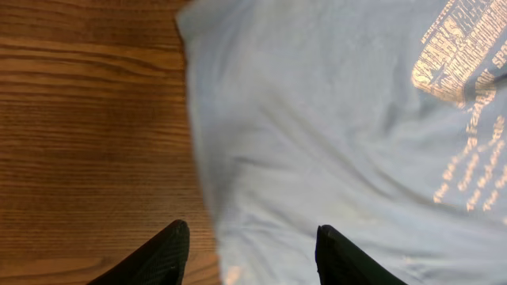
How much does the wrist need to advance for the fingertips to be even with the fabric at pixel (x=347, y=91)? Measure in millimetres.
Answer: 119 millimetres along the approach axis.
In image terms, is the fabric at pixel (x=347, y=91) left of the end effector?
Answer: no
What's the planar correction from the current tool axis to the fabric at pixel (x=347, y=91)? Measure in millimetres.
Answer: Move the gripper 70 millimetres right and 22 millimetres up.
